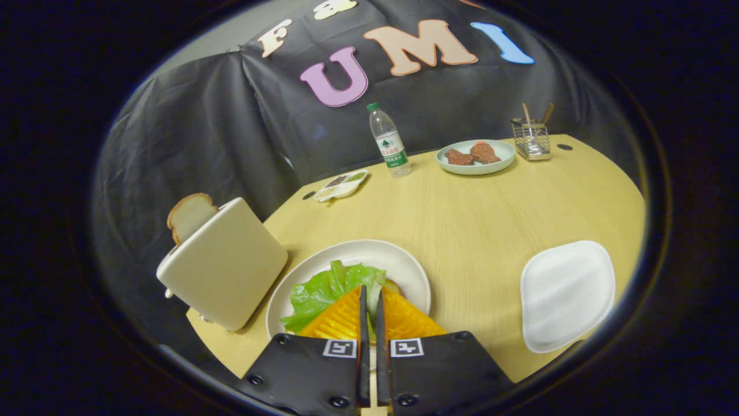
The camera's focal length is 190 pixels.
> With the point at (504, 234) as zero, what's the depth of the point at (338, 207) in inches? Digits only.
10.9
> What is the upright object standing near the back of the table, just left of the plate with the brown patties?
It is a clear plastic bottle with a green cap.
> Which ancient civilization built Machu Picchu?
Machu Picchu was built by the Inca civilization.
> Let me know the depth of the point at (456, 182). Report lengths in inches. Digits only.
15.2
> Tell me the distance between the camera and the small divided dish near (342, 185). Report lengths in inches. Digits only.
23.0
> which one is more distant the wooden table near (462, 220) or the round cream plate near (405, 263)
wooden table
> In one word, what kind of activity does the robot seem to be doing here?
Cooking
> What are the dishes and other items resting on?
They are resting on a light wood-coloured table.
